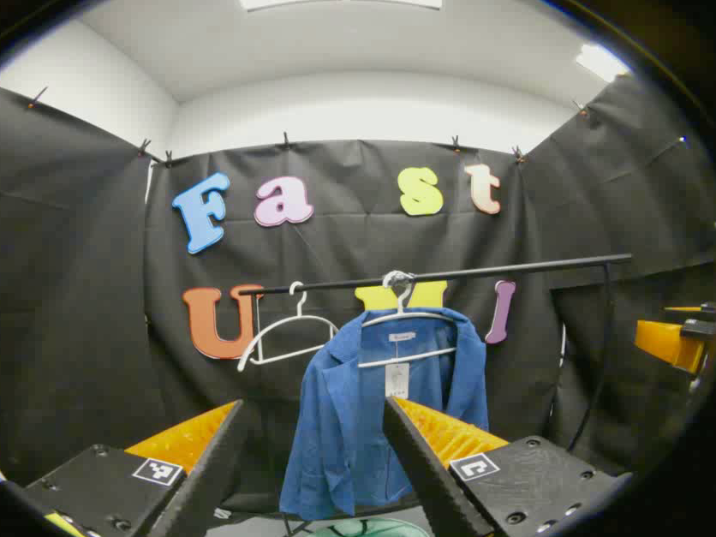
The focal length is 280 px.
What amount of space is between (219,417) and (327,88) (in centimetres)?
214.1

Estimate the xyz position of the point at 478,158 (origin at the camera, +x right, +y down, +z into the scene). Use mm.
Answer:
(568, -570, 1077)

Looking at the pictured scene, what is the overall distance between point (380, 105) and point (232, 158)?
3.675 ft

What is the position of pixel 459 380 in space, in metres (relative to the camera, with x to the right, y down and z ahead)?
(0.202, 0.235, 0.457)

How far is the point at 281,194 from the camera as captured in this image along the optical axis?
3.214 ft

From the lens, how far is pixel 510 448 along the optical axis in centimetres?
7.0

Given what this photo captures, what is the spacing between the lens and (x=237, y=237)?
922 mm

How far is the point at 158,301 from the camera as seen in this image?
810 millimetres

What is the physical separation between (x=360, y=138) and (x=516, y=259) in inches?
34.10

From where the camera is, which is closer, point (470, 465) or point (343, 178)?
point (470, 465)

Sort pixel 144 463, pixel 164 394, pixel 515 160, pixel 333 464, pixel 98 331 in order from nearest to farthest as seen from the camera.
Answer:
pixel 144 463 → pixel 333 464 → pixel 98 331 → pixel 164 394 → pixel 515 160

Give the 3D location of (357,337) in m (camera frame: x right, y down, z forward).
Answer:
(0.001, 0.131, 0.451)

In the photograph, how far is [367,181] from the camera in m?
1.024

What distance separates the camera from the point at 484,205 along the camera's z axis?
1.026 meters

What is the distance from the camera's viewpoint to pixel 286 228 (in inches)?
37.49

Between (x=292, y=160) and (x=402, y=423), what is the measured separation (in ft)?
3.676

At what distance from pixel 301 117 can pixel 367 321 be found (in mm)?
1613

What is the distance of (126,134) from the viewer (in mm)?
1044

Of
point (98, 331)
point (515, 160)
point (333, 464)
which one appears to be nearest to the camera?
point (333, 464)

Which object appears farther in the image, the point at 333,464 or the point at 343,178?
the point at 343,178

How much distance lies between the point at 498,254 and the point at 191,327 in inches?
47.04

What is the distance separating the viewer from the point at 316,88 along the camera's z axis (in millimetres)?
1566
